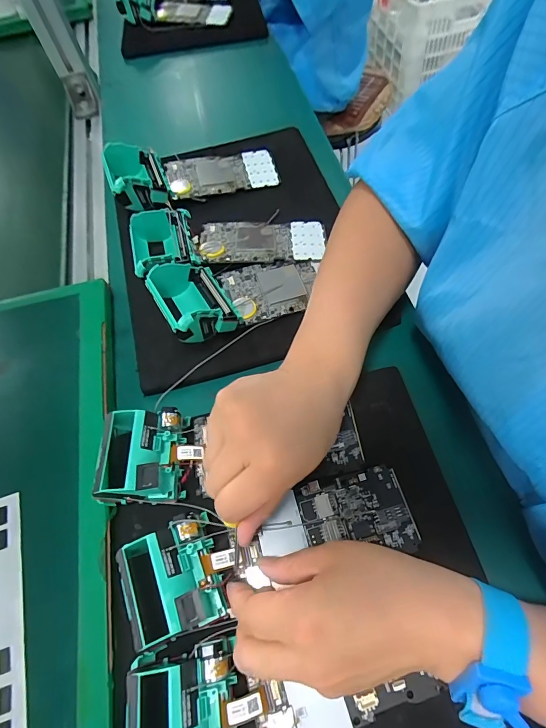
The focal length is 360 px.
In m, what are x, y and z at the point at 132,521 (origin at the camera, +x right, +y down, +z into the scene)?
(-0.104, 0.120, 0.268)

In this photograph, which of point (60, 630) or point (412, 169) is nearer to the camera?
point (60, 630)

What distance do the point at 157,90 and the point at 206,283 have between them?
1.824 ft

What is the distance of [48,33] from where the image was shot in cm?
56.9

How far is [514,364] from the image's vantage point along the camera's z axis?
0.20m

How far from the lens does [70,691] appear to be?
0.21 m

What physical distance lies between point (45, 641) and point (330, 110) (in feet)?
3.54

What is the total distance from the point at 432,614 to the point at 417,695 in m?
0.07

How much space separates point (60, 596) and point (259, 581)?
14.1cm

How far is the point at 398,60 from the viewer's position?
144.0cm

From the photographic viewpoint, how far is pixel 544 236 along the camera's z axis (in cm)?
19.9

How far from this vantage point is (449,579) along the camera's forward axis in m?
0.18

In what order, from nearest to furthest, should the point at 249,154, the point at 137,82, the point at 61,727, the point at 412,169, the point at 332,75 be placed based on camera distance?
the point at 61,727
the point at 412,169
the point at 249,154
the point at 137,82
the point at 332,75

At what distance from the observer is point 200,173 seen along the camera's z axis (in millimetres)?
474

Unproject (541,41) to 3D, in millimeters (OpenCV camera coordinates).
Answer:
(126, -147, 182)

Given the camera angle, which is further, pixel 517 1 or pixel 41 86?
pixel 41 86

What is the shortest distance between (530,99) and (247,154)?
1.184ft

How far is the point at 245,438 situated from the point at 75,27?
0.91m

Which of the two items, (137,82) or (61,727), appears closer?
(61,727)

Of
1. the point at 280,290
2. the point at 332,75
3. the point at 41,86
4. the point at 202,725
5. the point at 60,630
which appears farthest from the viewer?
the point at 41,86

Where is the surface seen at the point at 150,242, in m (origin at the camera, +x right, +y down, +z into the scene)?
(-0.129, -0.124, 0.428)

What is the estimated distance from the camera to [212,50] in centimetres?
68.9

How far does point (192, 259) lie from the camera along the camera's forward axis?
377mm
